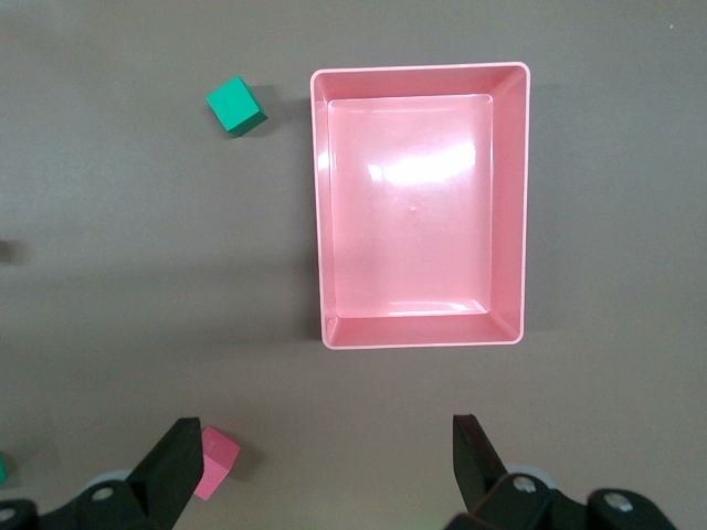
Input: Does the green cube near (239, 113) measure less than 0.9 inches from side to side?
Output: no
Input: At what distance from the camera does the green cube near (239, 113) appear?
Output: ~20.5 inches
